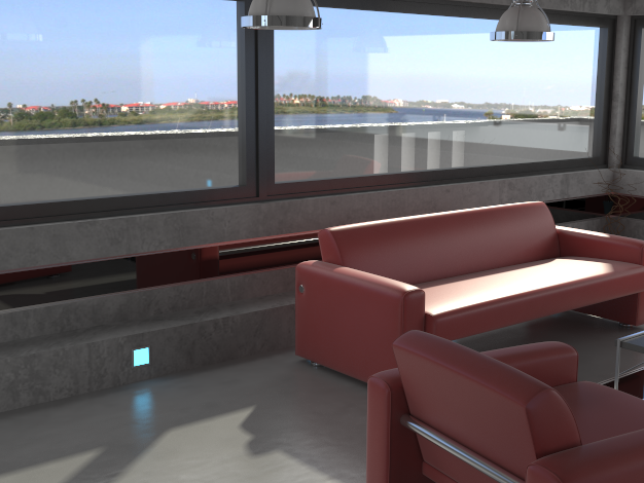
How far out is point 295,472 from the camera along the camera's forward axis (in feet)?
14.2

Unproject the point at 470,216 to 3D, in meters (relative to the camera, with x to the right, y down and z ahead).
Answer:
(1.09, -0.18, 6.65)

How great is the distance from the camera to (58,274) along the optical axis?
5553mm

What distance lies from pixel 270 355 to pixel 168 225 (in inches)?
43.2

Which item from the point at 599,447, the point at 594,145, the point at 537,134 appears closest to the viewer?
the point at 599,447

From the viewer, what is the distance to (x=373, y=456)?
3.73 metres

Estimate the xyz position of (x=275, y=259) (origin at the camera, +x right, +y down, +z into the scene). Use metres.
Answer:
(-0.33, 0.13, 6.55)

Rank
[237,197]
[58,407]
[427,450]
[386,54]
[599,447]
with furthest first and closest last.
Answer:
[386,54]
[237,197]
[58,407]
[427,450]
[599,447]

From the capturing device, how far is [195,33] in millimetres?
6062

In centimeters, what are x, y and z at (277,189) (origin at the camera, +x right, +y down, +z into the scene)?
(-32, -37, 659)

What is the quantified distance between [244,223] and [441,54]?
7.81ft

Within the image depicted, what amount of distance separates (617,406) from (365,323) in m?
1.92

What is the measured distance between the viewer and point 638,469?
289 cm

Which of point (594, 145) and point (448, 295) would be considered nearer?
point (448, 295)

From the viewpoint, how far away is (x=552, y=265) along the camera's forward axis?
6.59 meters

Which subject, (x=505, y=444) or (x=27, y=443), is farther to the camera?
(x=27, y=443)

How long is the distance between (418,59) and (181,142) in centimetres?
225

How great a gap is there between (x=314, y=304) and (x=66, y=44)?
217 cm

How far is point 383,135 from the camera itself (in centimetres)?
722

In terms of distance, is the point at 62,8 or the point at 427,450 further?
the point at 62,8

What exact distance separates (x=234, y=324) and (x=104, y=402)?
107 centimetres

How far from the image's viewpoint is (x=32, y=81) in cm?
544

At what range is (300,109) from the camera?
6.68 meters
